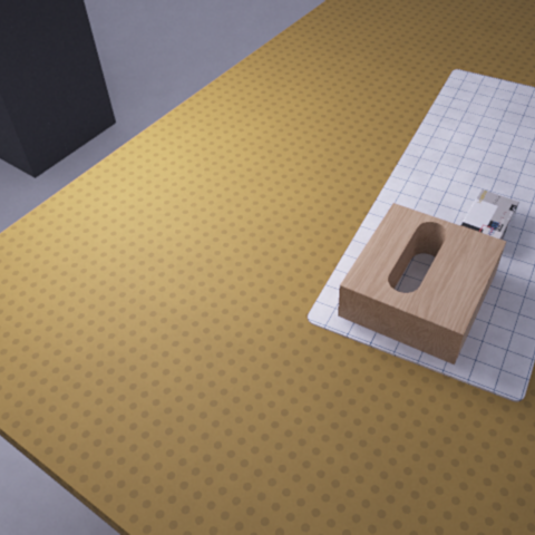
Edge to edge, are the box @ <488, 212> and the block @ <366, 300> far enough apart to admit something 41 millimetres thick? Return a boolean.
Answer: false
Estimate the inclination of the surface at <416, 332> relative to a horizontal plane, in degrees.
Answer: 90
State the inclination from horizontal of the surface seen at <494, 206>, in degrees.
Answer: 0
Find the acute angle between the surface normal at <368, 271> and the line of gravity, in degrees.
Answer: 0
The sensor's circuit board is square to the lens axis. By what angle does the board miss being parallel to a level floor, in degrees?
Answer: 42
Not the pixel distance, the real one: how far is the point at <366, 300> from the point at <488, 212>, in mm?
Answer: 222
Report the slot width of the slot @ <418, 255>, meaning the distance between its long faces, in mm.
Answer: 35
